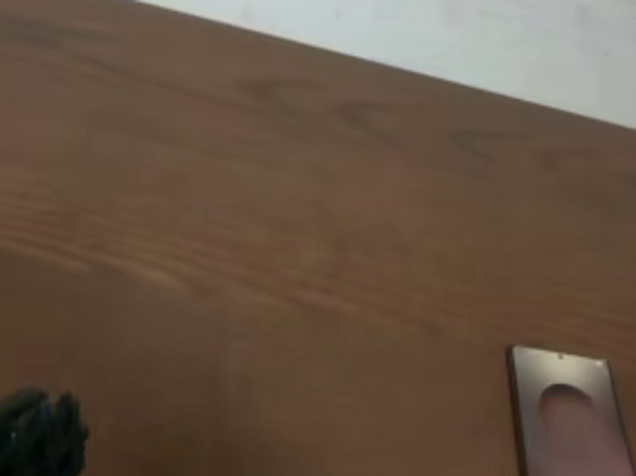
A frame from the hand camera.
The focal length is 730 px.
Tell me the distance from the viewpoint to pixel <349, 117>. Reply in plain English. The z-distance from the camera to pixel <349, 117> is 26.7 inches.
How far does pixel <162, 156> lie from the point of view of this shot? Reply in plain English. The camera sees pixel <162, 156> at a depth of 23.1 inches.
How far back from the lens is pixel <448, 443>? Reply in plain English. From the viewpoint of this photo, pixel <448, 443> is 18.0 inches away.
